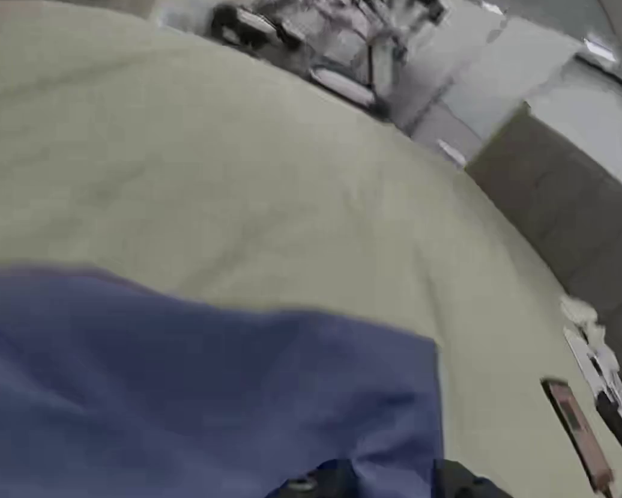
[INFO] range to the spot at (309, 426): 16 cm
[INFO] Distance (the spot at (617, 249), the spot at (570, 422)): 63 cm
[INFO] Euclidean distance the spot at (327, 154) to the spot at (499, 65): 298 cm
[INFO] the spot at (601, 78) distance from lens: 492 cm
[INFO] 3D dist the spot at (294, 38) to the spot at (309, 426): 489 cm
